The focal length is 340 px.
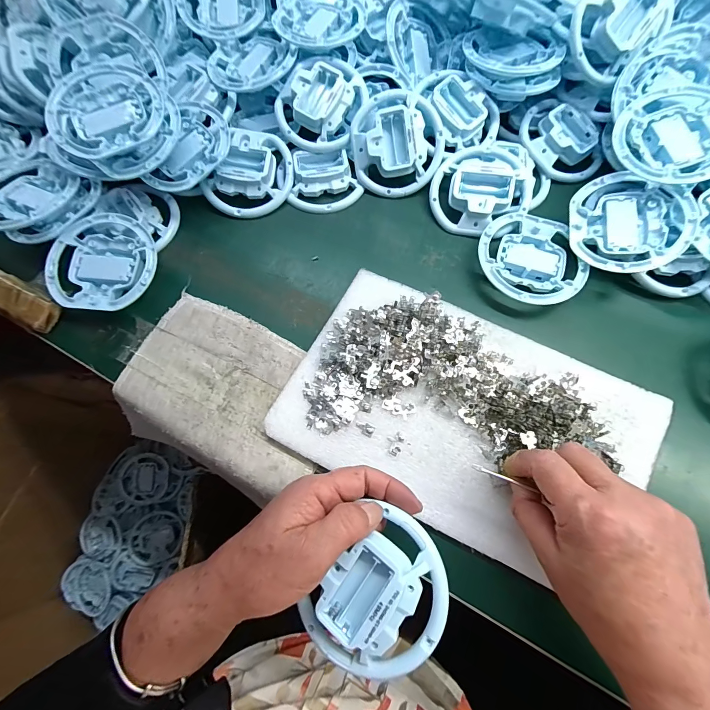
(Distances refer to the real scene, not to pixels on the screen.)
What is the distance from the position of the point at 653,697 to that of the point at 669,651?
26mm

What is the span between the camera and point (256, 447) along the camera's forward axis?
0.294m

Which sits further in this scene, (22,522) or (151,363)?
(22,522)

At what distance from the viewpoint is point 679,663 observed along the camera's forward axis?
0.171 meters

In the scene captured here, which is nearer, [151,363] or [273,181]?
[151,363]

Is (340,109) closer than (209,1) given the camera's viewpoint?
Yes

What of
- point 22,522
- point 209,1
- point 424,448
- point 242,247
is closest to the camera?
point 424,448

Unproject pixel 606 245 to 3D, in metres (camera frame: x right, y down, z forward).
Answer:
(0.247, -0.107, 0.336)

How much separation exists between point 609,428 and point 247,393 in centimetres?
31.7

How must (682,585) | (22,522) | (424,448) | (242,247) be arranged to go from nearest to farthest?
1. (682,585)
2. (424,448)
3. (242,247)
4. (22,522)

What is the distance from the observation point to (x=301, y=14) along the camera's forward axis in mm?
404

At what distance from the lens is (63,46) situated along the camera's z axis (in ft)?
1.215

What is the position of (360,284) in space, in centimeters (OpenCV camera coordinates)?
(0.6, -7.0, 34.3)

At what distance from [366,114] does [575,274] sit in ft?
0.929

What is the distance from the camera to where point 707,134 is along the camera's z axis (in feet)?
1.074

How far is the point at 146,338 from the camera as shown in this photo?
33.7cm

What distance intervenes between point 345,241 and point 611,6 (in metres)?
0.339

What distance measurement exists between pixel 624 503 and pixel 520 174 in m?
0.324

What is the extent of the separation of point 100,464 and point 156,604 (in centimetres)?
78.2

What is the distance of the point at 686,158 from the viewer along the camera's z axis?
0.326m

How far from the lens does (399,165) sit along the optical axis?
14.56 inches

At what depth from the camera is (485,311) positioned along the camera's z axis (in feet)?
1.140

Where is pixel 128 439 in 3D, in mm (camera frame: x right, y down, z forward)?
(-572, 214, 863)
